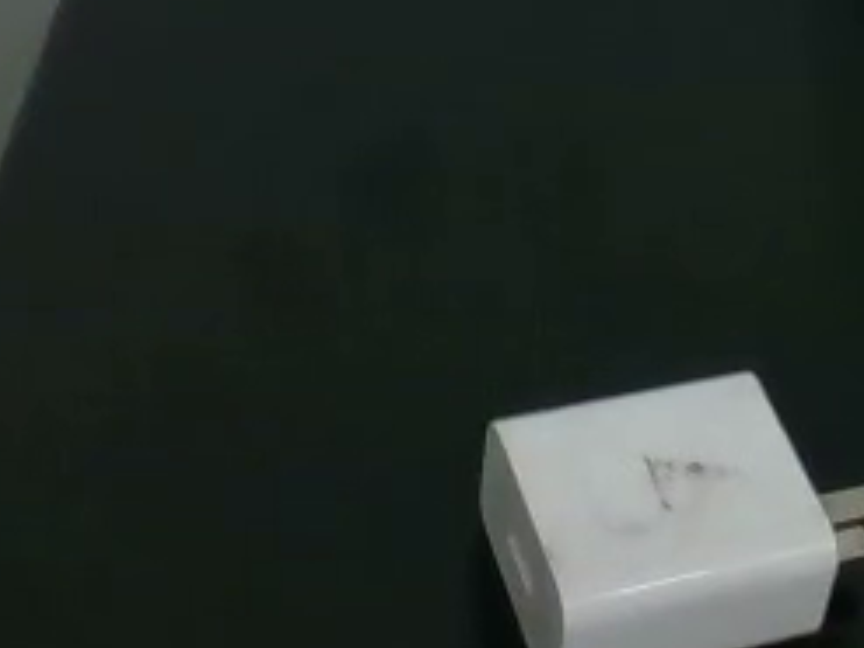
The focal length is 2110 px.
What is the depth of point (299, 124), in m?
0.485
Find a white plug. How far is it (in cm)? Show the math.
Position in the image: (662, 530)
Opposite edges: (498, 566), (814, 487)
Size in the image = sqrt((814 - 498)^2 + (566 - 487)^2) = 326 px
Real size: about 5.9 cm
Depth = focal length * real size / size in the image = 2110 * 5.9 / 326 = 38.2 cm
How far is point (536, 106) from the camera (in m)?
0.502
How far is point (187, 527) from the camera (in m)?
0.390
